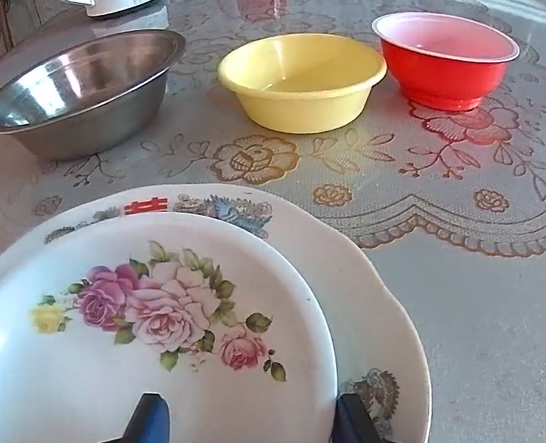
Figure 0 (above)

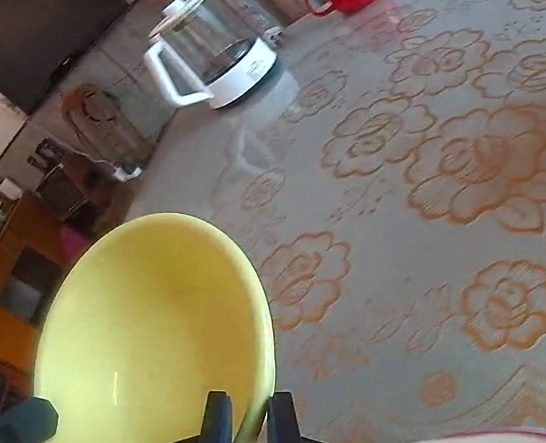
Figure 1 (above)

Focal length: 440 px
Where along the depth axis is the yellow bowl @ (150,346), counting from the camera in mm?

185

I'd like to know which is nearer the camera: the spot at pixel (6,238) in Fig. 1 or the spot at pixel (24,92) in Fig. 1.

spot at pixel (24,92) in Fig. 1

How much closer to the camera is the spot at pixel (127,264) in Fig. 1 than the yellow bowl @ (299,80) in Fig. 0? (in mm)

157

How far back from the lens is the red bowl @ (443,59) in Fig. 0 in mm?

268

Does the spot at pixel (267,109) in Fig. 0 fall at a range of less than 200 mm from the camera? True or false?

false

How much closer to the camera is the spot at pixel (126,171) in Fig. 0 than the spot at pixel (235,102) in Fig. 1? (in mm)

377

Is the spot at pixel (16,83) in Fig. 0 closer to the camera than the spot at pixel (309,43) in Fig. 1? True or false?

true

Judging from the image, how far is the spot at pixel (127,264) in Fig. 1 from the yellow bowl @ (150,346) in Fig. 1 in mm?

38

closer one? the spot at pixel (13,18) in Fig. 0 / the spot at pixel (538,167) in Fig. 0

spot at pixel (538,167) in Fig. 0

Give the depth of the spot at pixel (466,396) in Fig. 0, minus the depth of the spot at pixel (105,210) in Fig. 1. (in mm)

-2148

